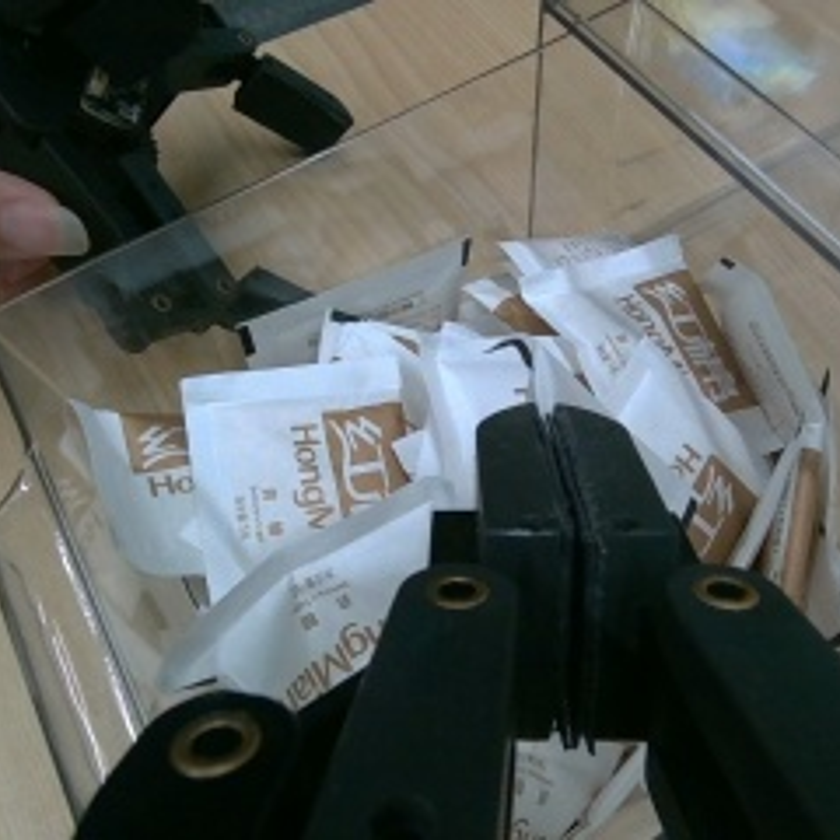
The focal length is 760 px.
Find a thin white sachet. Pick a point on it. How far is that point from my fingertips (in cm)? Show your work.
Where the fingertips would meet: pixel (538, 463), depth ~ 11.2 cm
Thin white sachet: pixel (292, 428), depth ~ 17.1 cm
Forward = object depth - fingertip depth = 17.1 - 11.2 = 5.9 cm
Right of the fingertips ~ -5.1 cm
Down from the fingertips ~ -0.4 cm
Total distance = sqrt(forward**2 + right**2 + down**2) = sqrt(5.9**2 + (-5.1)**2 + (-0.4)**2) = 7.8 cm
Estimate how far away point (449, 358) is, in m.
0.177
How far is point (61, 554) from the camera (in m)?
0.129
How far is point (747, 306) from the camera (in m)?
0.178
